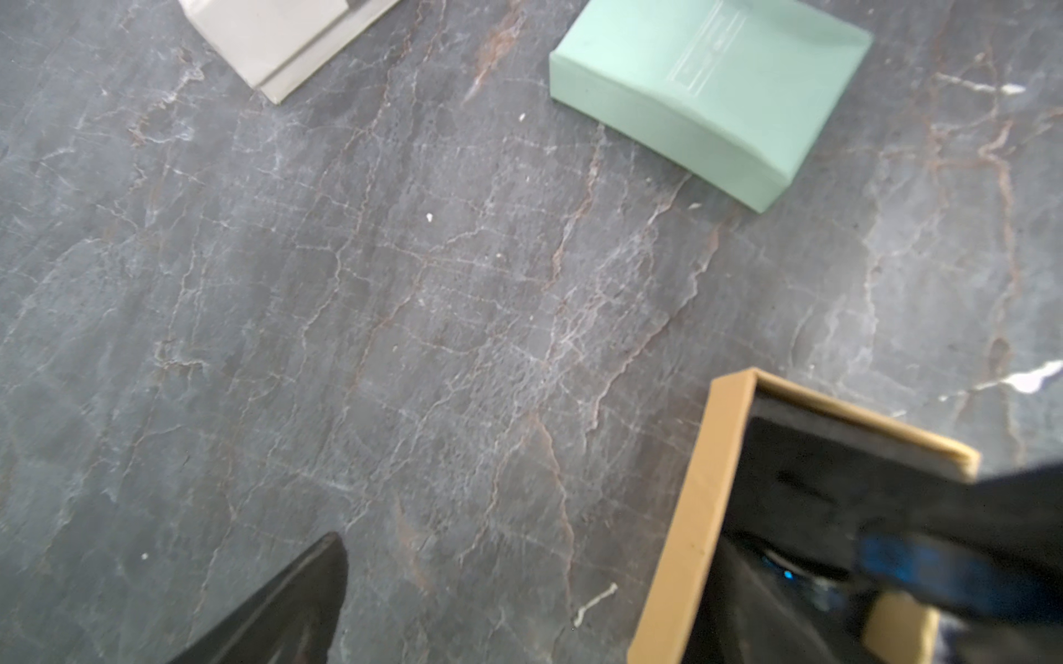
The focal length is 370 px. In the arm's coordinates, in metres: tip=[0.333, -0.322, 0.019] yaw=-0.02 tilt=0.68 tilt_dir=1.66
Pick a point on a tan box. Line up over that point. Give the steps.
Tan box: pixel (902, 623)
Going straight down, the gripper lands at: (533, 528)
Offset right in the image ≈ 0.079 m
Offset up in the image ≈ -0.009 m
Image right, in the arm's axes = (cos(yaw), sin(yaw)) = (cos(-0.02), sin(-0.02)) = (1.000, -0.020)
Image up, in the arm's axes = (-sin(yaw), cos(yaw)) = (0.020, 1.000)
Move = offset right × image right + offset up × image up = 0.079 × (1.000, -0.020) + (-0.009) × (0.020, 1.000) = (0.079, -0.011) m
Target = tip + move = (0.333, -0.322) + (0.079, -0.011) = (0.412, -0.333) m
Distance to move = √(0.079² + (-0.011)²) = 0.080 m
Lined up already (within 0.02 m)? 0.080 ≥ 0.02, so no
